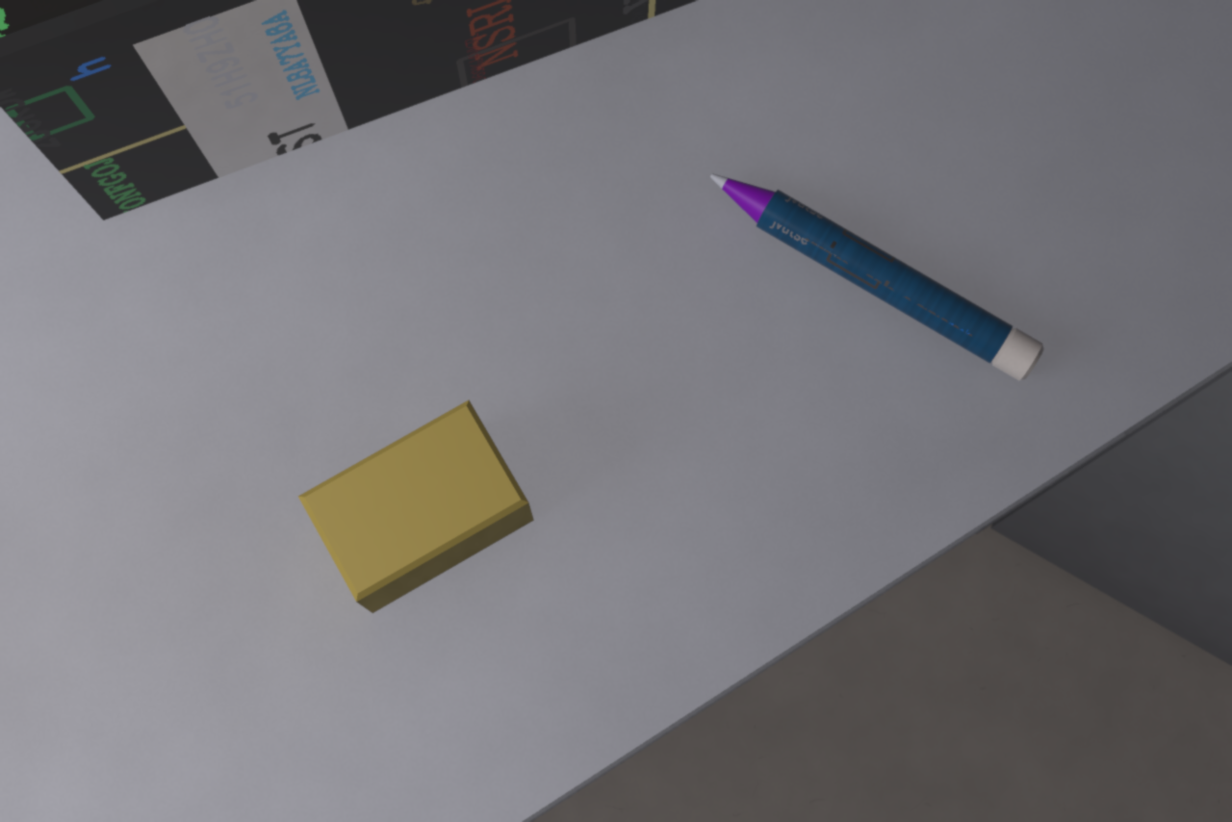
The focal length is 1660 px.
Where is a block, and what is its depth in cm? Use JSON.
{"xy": [417, 507], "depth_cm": 37.5}
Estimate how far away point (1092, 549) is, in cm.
88.3
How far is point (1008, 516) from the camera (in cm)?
91.7
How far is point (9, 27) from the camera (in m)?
0.323
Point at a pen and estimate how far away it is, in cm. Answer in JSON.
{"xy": [886, 277], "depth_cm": 40.7}
